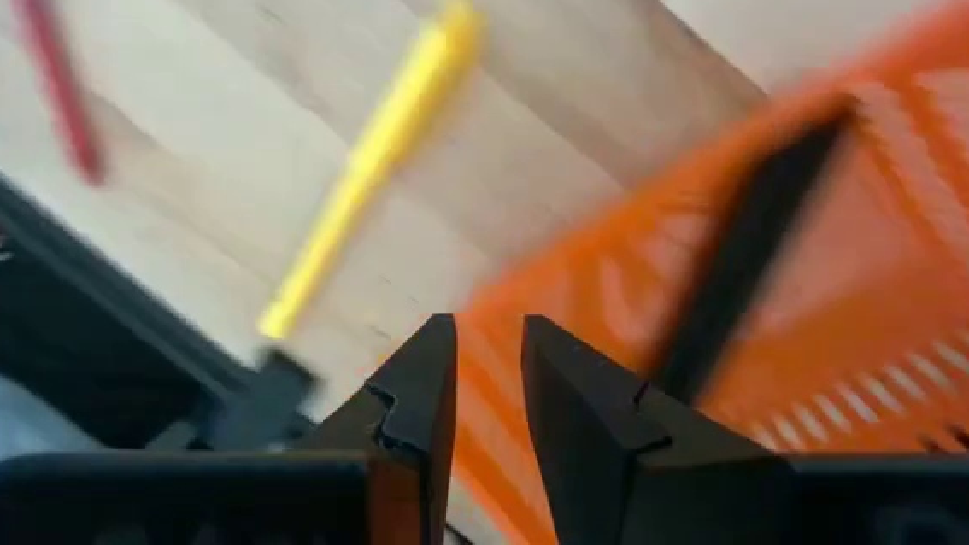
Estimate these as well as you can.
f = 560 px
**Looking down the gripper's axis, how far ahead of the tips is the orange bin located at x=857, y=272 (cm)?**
5.4

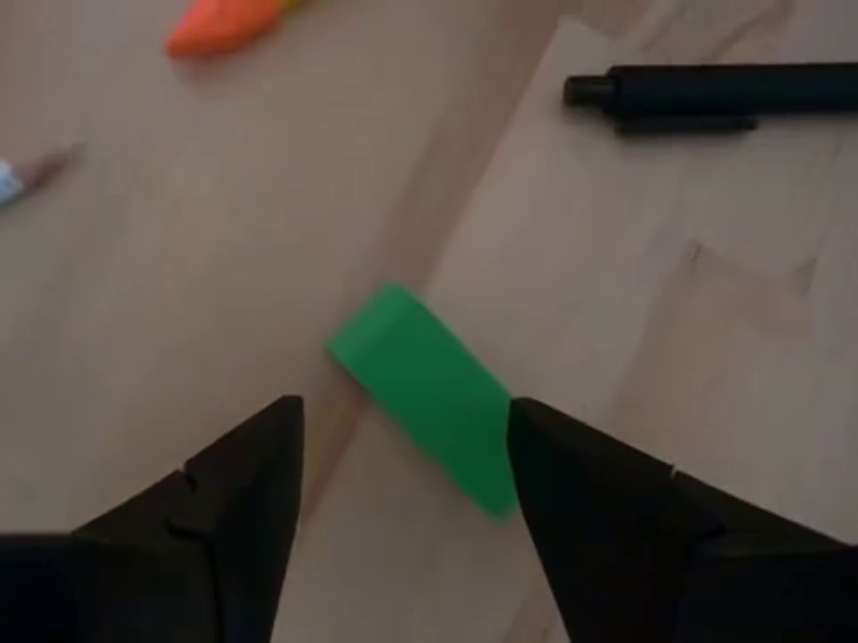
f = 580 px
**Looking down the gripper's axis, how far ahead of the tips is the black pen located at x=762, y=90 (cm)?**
4.6

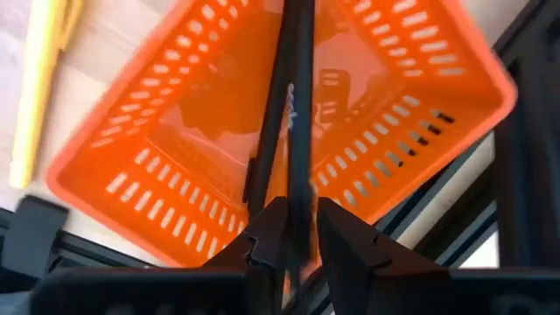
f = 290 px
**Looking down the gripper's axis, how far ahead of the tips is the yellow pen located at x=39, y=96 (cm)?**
4.8

